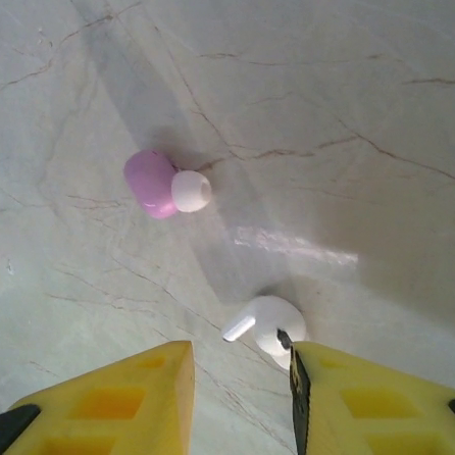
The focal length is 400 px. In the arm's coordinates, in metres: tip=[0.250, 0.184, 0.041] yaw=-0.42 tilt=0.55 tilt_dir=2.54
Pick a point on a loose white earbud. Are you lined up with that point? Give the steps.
Loose white earbud: at (265, 325)
Spot straight below the gripper: (297, 295)
Offset right in the picture ≈ -0.006 m
Offset up in the picture ≈ -0.008 m
Picture right, in the arm's axes = (cos(yaw), sin(yaw)) = (cos(-0.42), sin(-0.42)) = (0.913, -0.408)
Picture up, in the arm's axes = (-sin(yaw), cos(yaw)) = (0.408, 0.913)
Move = offset right × picture right + offset up × picture up = -0.006 × (0.913, -0.408) + (-0.008) × (0.408, 0.913) = (-0.009, -0.005) m
New position = tip + move = (0.250, 0.184) + (-0.009, -0.005) = (0.241, 0.179) m
Distance to move = √((-0.009)² + (-0.005)²) = 0.010 m
Lined up (within 0.02 m)? 0.010 < 0.02, so yes
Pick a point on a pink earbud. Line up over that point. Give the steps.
Pink earbud: at (159, 183)
Spot straight below the gripper: (297, 295)
Offset right in the picture ≈ -0.039 m
Offset up in the picture ≈ 0.033 m
Picture right, in the arm's axes = (cos(yaw), sin(yaw)) = (cos(-0.42), sin(-0.42)) = (0.913, -0.408)
Picture up, in the arm's axes = (-sin(yaw), cos(yaw)) = (0.408, 0.913)
Move = offset right × picture right + offset up × picture up = -0.039 × (0.913, -0.408) + 0.033 × (0.408, 0.913) = (-0.022, 0.046) m
New position = tip + move = (0.250, 0.184) + (-0.022, 0.046) = (0.228, 0.230) m
Distance to move = √((-0.022)² + 0.046²) = 0.051 m
Lined up before moving (within 0.02 m)? 0.051 ≥ 0.02, so no
